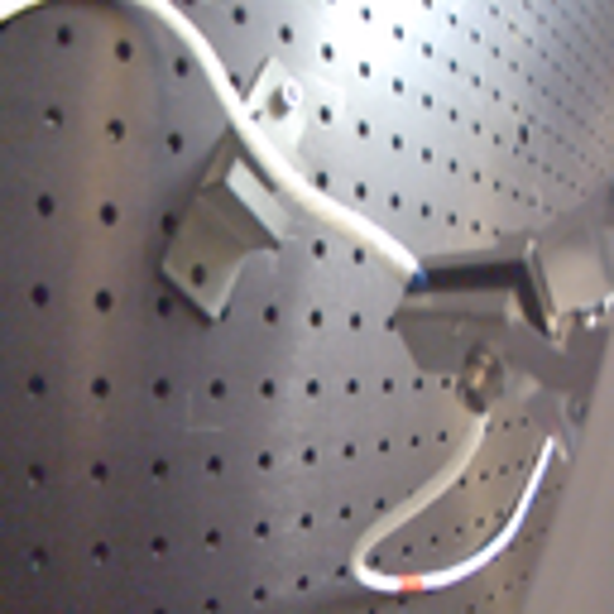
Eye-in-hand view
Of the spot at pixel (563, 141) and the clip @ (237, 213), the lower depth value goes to the clip @ (237, 213).
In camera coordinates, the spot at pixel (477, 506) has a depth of 309 millimetres.
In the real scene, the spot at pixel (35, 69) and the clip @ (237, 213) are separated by 85 millimetres, point to point.
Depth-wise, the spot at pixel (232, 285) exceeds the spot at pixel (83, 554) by 32 millimetres.
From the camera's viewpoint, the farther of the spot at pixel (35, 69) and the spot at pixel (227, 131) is the spot at pixel (227, 131).
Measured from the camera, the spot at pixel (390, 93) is 255 millimetres away.
